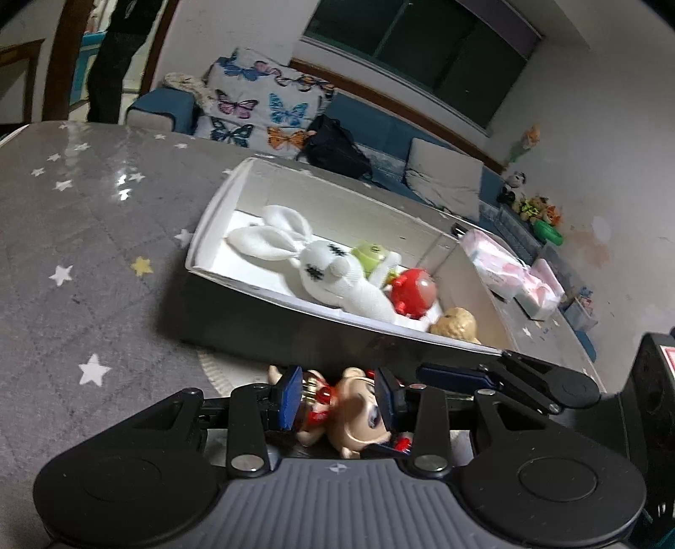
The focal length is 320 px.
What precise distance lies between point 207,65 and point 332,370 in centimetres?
192.9

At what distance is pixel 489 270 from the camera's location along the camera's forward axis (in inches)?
18.59

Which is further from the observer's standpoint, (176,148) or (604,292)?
(604,292)

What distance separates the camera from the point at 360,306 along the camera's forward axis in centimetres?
26.6

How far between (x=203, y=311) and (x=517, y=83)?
11.366 ft

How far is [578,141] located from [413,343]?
2682 millimetres

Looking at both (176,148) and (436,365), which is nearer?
(436,365)

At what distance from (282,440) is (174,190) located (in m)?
0.306

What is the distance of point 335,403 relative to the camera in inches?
6.93

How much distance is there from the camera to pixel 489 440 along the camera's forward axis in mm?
68

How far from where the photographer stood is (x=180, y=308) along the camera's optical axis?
0.726 ft

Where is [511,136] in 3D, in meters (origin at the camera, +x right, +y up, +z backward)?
(1.597, 1.504, -2.320)

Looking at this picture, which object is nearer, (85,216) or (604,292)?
(85,216)

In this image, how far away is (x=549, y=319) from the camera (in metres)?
0.561

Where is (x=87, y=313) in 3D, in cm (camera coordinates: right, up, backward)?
(-18.6, -1.1, -17.6)

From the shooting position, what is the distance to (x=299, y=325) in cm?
18.9

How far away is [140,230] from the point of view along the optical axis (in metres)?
0.255

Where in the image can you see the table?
(63, 211)
